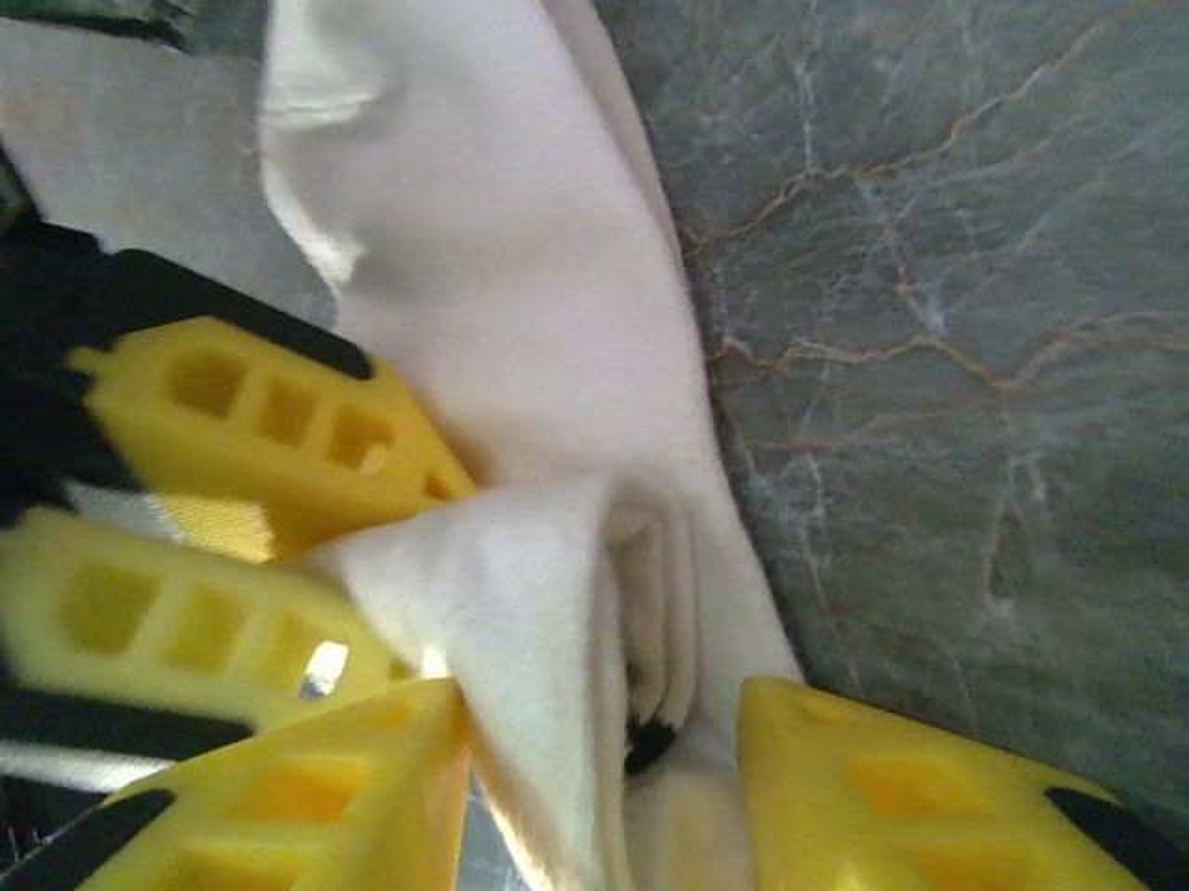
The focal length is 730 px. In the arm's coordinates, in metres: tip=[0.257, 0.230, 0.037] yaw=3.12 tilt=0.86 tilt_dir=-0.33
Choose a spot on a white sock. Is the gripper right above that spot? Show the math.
White sock: pixel (539, 613)
Spot straight below the gripper: (604, 712)
Error right in the picture ≈ 0.000 m
Error up in the picture ≈ 0.017 m
Picture right, in the arm's axes = (cos(yaw), sin(yaw)) = (cos(3.12), sin(3.12)) = (-1.000, 0.022)
Picture up, in the arm's axes = (-sin(yaw), cos(yaw)) = (-0.022, -1.000)
Move = error right · picture right + error up · picture up = 0.000 · (-1.000, 0.022) + 0.017 · (-0.022, -1.000) = (0.000, -0.017) m
Goal = tip + move = (0.257, 0.230) + (0.000, -0.017) = (0.257, 0.213) m
Distance to move = √(0.000² + (-0.017)²) = 0.017 m
Lined up (within 0.02 m)? 0.017 < 0.02, so yes
